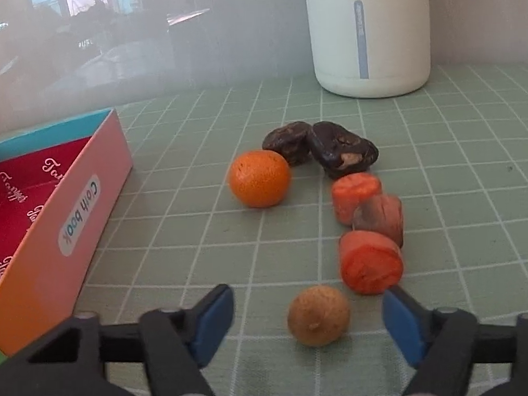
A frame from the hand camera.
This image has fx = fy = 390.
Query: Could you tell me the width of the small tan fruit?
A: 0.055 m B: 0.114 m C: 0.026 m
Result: C
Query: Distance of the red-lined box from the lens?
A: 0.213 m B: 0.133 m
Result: A
